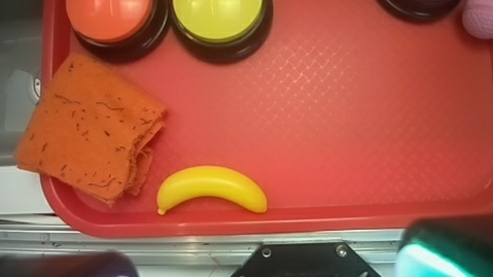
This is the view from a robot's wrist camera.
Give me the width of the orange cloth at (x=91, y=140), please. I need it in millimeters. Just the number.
93
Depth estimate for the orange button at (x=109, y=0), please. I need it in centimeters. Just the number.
24.4
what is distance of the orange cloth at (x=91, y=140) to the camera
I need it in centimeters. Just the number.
24.7
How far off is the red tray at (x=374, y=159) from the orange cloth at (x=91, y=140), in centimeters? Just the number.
22.0
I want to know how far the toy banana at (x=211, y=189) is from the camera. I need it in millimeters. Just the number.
256
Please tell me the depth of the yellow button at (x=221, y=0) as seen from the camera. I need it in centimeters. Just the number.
24.6
